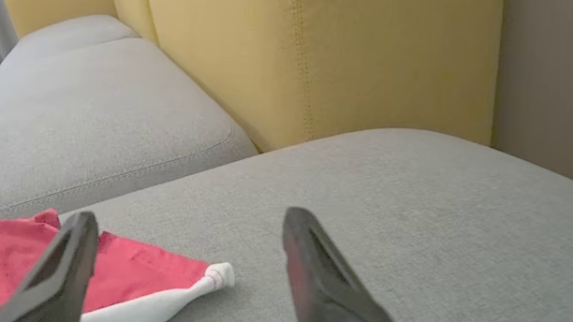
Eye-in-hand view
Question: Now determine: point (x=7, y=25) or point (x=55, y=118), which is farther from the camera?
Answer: Point (x=7, y=25).

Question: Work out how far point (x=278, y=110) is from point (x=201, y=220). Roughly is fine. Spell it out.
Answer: Thirty-two centimetres.

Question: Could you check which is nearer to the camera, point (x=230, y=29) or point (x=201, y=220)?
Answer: Point (x=201, y=220).

